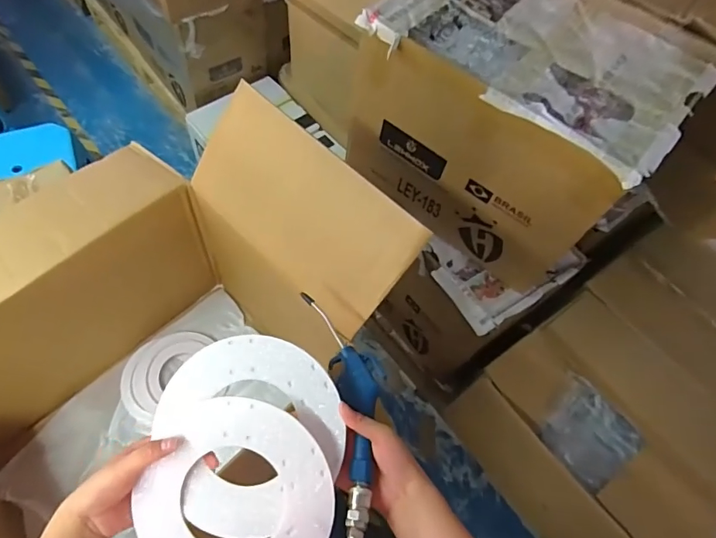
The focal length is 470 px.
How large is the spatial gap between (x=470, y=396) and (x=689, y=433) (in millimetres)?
474

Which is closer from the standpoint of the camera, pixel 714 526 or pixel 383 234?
pixel 383 234

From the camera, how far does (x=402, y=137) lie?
980mm

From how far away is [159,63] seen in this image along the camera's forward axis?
1725 millimetres

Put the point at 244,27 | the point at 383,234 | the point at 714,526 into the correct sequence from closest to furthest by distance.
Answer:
the point at 383,234 < the point at 714,526 < the point at 244,27

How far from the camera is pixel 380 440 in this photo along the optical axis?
19.09 inches

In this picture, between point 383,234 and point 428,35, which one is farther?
point 428,35

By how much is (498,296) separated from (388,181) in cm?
35.9

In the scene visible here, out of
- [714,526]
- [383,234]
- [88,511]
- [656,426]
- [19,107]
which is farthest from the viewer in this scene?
[19,107]

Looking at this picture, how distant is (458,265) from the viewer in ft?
3.604

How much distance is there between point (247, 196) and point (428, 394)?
93.3 centimetres

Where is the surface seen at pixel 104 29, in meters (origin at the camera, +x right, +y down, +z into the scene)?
(-1.181, -1.113, 2.057)

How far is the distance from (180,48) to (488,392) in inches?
53.64

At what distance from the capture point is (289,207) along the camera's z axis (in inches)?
27.21

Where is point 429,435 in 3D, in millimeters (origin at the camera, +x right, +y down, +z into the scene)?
(210, 494, 1415)

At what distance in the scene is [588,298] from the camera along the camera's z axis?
1.207 metres

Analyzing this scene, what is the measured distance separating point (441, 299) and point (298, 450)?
74.0cm

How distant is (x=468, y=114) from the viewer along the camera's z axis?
0.830 meters

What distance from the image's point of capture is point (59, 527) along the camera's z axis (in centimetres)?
40.8

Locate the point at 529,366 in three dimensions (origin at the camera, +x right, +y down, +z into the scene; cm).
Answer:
(40.9, 23.4, 116.6)

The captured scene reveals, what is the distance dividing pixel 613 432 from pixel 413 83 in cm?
86.9

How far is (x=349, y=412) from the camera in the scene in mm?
481

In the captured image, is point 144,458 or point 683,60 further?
point 683,60
